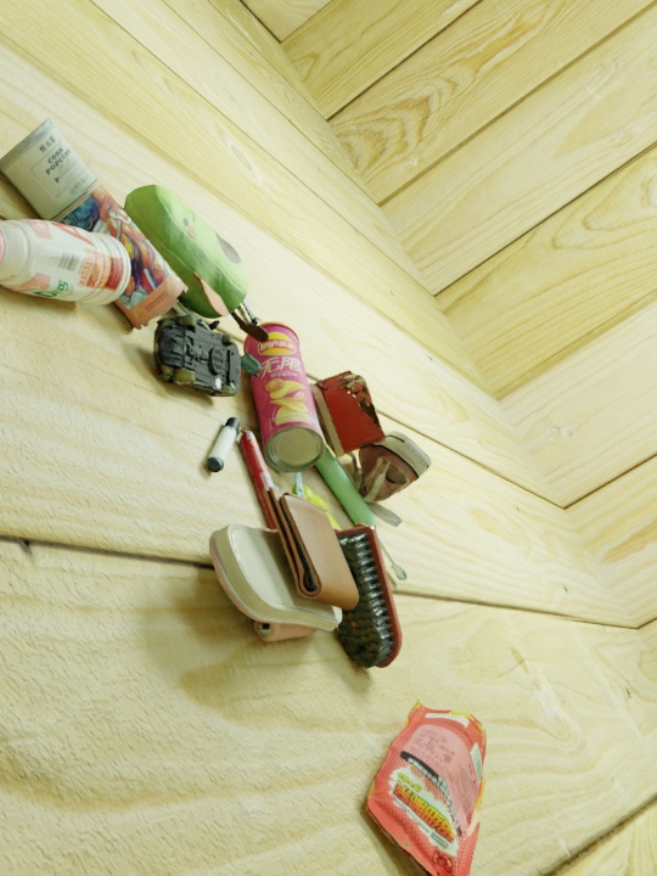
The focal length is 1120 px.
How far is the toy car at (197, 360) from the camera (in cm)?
117.4
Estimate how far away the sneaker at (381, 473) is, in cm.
144.6
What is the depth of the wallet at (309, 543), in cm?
99.7
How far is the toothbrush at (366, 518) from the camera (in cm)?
138.5
